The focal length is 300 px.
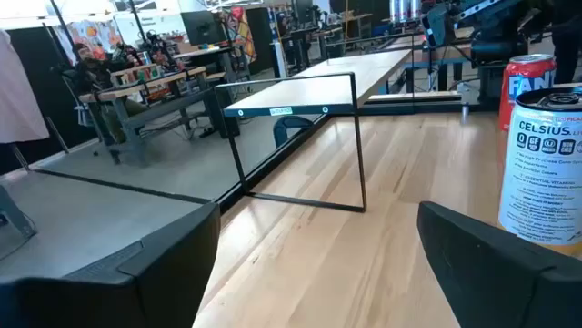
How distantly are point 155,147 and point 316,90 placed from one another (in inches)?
154.68

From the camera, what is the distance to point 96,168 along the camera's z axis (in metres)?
3.57

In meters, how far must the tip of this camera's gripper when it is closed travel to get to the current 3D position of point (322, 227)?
0.28

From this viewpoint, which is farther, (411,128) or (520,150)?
(411,128)

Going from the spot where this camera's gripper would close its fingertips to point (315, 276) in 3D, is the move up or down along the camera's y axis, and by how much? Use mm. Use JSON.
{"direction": "down", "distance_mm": 96}

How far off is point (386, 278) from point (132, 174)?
339.7 cm

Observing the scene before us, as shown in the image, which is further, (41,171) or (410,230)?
(41,171)

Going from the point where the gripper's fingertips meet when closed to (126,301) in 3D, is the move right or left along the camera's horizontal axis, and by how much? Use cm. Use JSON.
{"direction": "left", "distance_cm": 4.3}

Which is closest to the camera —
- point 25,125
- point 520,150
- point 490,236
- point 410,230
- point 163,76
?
point 490,236

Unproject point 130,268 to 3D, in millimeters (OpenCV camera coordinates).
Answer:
(-35, 22, 62)

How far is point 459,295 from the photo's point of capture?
84 mm

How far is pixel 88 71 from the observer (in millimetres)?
2489

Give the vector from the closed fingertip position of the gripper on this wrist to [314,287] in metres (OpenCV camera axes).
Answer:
(0.011, 0.103, 0.186)

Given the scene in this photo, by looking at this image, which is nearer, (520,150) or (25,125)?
(520,150)

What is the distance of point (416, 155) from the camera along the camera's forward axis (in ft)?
1.67

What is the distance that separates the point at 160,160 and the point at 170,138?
0.77 meters

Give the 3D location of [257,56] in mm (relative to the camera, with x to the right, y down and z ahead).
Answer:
(-495, -1529, 4083)

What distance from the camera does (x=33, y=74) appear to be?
10.300 feet

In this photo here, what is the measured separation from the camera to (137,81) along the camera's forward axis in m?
2.66

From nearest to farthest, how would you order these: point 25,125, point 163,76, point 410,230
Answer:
point 410,230 < point 25,125 < point 163,76

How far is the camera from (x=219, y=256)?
0.37m

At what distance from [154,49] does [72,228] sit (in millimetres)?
1744

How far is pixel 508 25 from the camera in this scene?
0.52m

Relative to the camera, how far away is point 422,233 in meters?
0.10

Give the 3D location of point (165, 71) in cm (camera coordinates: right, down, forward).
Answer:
(-128.6, -95.5, 295.5)

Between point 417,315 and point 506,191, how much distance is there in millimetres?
129
